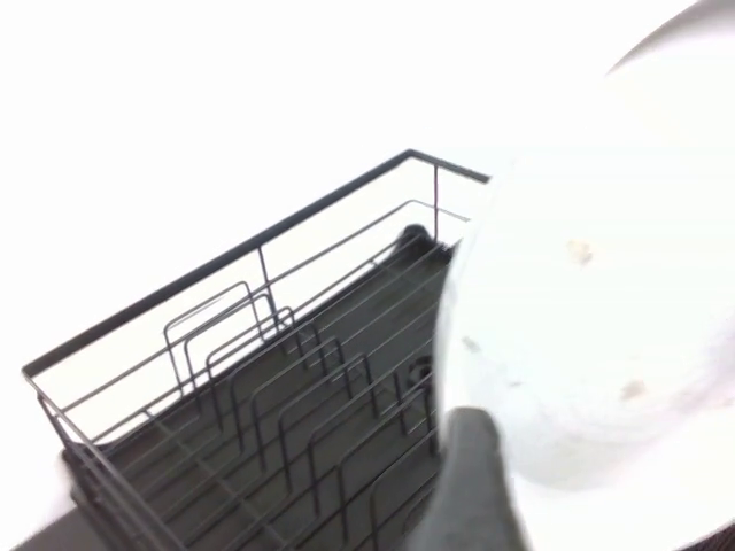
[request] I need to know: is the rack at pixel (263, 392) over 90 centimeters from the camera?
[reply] No
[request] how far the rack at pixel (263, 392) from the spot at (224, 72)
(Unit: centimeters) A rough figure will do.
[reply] I'd say 28 centimeters.
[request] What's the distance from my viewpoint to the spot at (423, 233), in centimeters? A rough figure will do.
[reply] 82 centimeters or so.
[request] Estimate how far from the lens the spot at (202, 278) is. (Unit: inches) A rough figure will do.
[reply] Roughly 24 inches from the viewpoint.
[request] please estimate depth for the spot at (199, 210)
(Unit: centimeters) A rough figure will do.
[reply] Around 58 centimeters.
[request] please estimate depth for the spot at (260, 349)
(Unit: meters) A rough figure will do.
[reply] I'd say 0.69 meters.
